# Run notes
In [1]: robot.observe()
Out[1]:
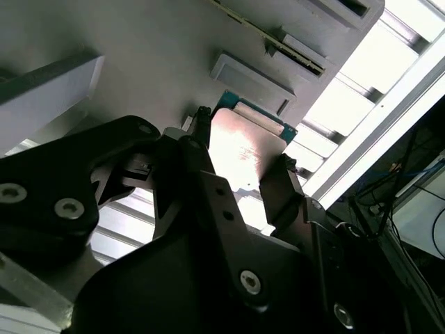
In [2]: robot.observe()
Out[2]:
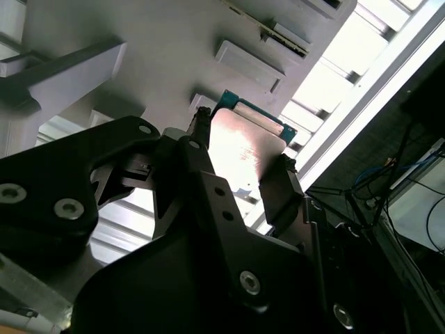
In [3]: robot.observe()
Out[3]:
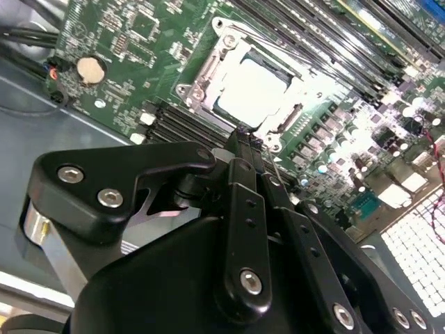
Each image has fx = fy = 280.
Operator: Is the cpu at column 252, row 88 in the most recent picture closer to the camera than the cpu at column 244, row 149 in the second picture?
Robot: no
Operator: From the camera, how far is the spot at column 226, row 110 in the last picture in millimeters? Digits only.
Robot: 219
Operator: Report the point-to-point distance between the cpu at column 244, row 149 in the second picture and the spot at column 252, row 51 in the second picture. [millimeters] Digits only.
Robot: 112
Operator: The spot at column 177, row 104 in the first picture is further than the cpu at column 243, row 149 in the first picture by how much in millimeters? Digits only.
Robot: 54
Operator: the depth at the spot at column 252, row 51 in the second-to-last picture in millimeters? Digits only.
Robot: 220
